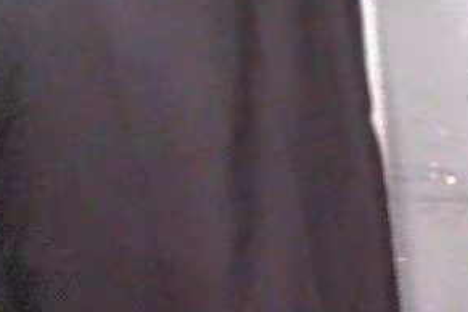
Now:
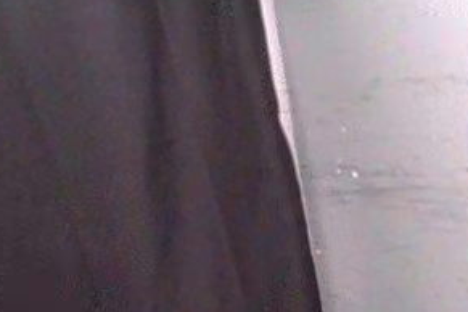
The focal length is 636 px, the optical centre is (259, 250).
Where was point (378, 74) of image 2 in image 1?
out of view
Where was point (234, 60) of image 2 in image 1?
[328, 50]
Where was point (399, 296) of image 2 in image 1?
out of view
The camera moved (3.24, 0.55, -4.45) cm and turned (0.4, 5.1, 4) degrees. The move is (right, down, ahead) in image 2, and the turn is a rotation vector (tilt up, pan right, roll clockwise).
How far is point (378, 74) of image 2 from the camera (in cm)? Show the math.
Same point in image 1: out of view, so can't triangulate
Depth: about 77.4 cm
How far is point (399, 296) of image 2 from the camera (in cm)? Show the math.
Same point in image 1: out of view, so can't triangulate
Depth: about 85.3 cm
